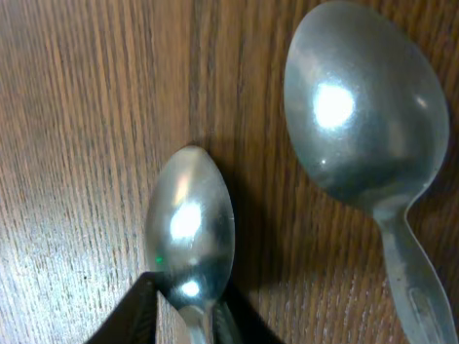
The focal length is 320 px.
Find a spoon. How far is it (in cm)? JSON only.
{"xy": [189, 223], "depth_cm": 7.8}
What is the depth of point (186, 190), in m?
0.08
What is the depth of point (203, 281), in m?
0.08
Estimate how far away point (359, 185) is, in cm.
6.6
